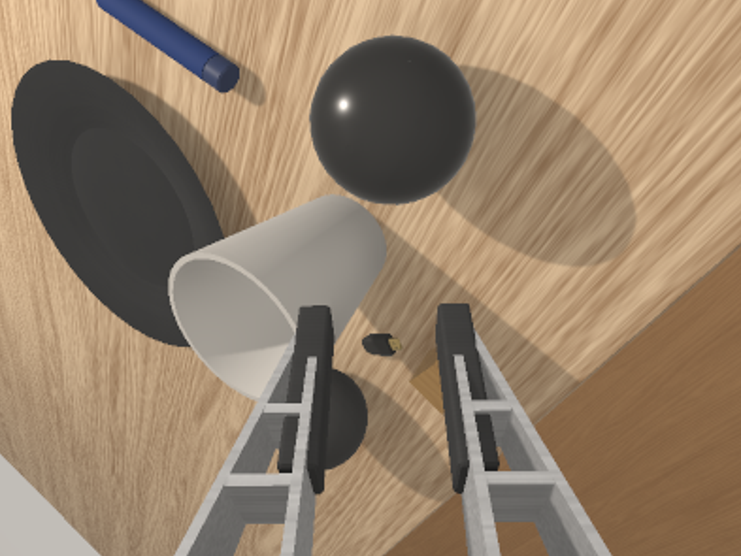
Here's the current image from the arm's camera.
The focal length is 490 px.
[INFO] camera-to-cup distance (cm): 21.3
[INFO] TCP to the plate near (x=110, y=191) along tool axis (cm): 24.5
[INFO] the plate lateral side relative to the gripper: left
